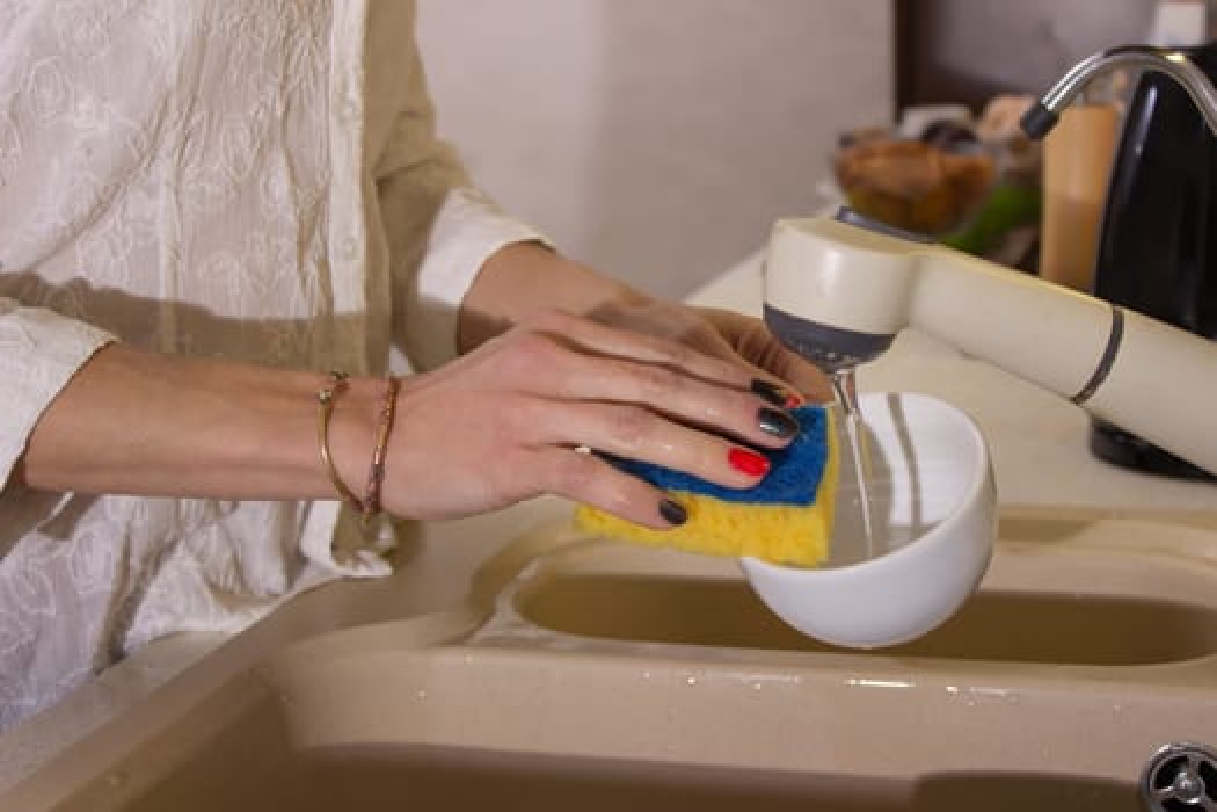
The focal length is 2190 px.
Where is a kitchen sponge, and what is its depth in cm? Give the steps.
Position in the image: (747, 511)
Edges: (583, 530), (835, 486)
Size in the image = √((835 - 583)² + (530 - 486)²) = 256 px
Actual size ≈ 10.3 cm
Distance from the camera = focal length × actual size / size in the image = 2190 × 10.3 / 256 = 88.1 cm
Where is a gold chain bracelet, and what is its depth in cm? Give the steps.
Position in the image: (376, 453)
Edges: (344, 372), (365, 525)
Size in the image = √((365 - 344)² + (525 - 372)²) = 154 px
Actual size ≈ 6.4 cm
Distance from the camera = focal length × actual size / size in the image = 2190 × 6.4 / 154 = 91.0 cm
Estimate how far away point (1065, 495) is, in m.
1.141
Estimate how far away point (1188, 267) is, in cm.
114.5
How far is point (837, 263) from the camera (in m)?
0.808
